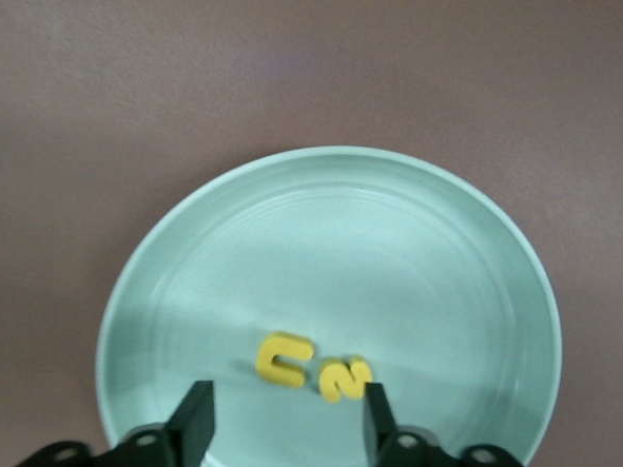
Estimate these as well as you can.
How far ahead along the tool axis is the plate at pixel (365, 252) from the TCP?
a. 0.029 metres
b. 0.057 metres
a
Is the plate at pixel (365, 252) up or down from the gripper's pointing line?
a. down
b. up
b
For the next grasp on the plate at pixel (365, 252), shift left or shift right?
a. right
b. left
a
